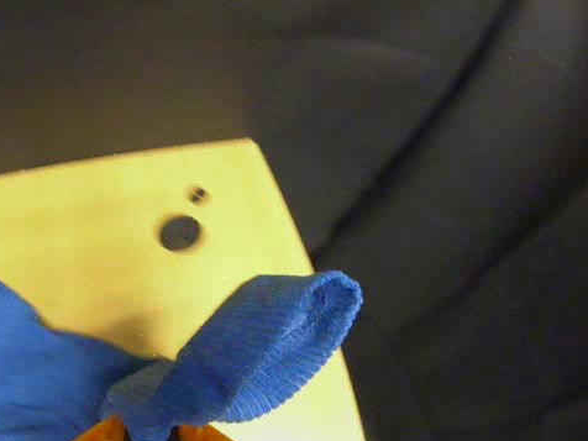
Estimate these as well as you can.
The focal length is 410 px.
From the lens, the yellow table at (74, 220) is about 39 cm away.
Comparing the spot at (381, 272) and the spot at (428, 43), the smaller distance from the camera belongs to the spot at (428, 43).
Measured from the camera, the spot at (61, 331) is 31 cm away.
Going straight from the spot at (381, 272) to the yellow table at (74, 220) covers 64 cm.
From the look of it, the spot at (232, 268) is 41 cm from the camera.
